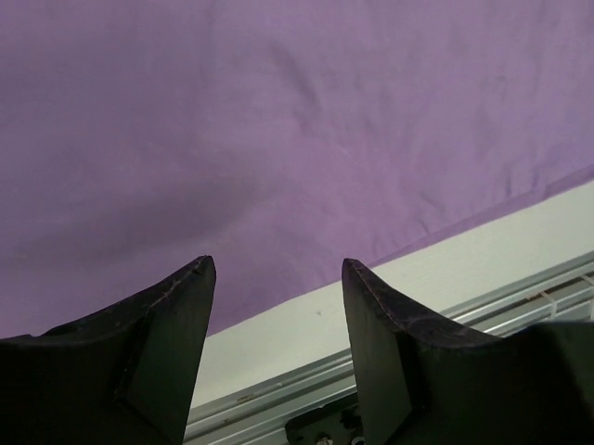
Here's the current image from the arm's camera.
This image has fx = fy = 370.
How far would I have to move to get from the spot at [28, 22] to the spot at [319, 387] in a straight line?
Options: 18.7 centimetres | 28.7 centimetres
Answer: 28.7 centimetres
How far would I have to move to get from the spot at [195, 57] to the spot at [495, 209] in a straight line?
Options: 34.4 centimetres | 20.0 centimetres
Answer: 20.0 centimetres
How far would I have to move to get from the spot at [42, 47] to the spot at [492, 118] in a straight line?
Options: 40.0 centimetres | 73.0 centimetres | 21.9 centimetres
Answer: 21.9 centimetres
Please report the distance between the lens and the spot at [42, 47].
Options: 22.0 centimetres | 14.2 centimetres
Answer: 14.2 centimetres
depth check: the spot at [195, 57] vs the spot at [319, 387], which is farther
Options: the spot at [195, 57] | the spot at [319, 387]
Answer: the spot at [319, 387]
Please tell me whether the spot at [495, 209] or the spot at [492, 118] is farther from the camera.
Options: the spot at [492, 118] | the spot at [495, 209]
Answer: the spot at [495, 209]
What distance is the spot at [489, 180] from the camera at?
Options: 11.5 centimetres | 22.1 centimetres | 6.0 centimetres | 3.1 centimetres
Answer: 22.1 centimetres
